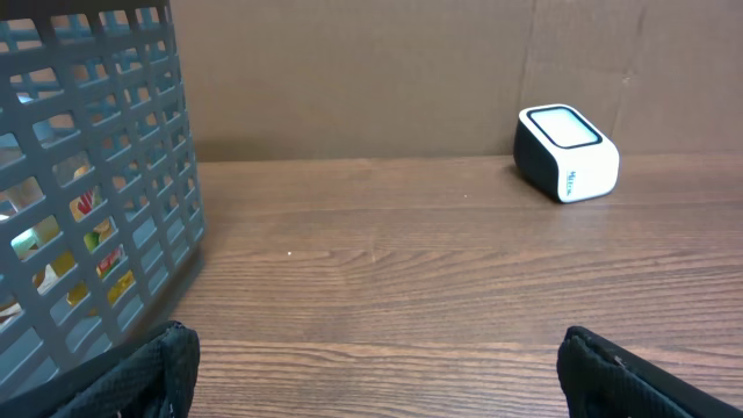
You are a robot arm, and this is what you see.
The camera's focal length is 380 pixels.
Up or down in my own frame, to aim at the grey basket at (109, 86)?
Direction: up.
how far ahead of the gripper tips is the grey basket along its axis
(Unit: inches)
Approximately 6.9 in.
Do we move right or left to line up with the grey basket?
Left, as far as I can tell.
